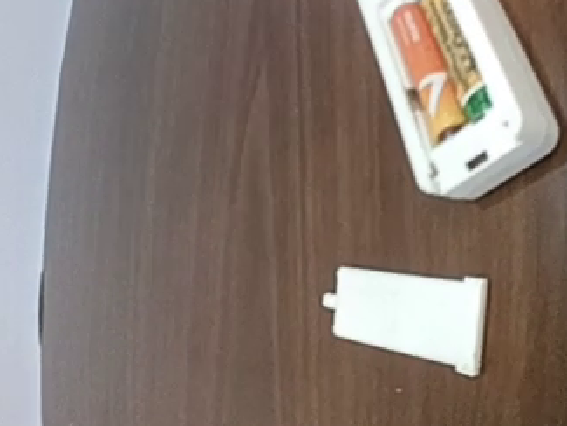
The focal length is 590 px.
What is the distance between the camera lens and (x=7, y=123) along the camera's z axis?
0.611 m

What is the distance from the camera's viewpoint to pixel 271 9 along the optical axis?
254 mm

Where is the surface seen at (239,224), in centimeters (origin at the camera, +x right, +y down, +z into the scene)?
(-1.9, 0.5, 26.0)

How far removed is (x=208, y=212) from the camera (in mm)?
285

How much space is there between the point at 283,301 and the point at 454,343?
0.280 ft

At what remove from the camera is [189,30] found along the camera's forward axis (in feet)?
1.071

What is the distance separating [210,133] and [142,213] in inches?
3.80

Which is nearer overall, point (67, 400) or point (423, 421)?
point (423, 421)

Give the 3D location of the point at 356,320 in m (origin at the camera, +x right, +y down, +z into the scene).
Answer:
(0.024, 0.036, 0.193)

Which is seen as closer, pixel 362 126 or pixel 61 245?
pixel 362 126

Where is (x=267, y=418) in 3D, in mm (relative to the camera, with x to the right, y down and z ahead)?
(-7, 84, 232)

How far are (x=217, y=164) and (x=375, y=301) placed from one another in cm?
12.6

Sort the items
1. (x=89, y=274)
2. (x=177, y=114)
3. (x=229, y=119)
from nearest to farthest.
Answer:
(x=229, y=119)
(x=177, y=114)
(x=89, y=274)

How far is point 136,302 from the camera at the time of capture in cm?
35.7

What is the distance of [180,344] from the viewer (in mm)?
303

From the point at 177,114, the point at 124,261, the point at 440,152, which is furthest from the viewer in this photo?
the point at 124,261

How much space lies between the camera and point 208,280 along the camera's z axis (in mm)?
281

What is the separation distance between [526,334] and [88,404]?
1.275 feet

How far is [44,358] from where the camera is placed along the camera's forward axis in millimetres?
573

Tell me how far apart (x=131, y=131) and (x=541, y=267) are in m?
0.310

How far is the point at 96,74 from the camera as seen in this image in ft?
1.596

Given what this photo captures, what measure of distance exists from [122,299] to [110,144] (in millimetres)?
120

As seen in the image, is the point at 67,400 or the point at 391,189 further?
the point at 67,400
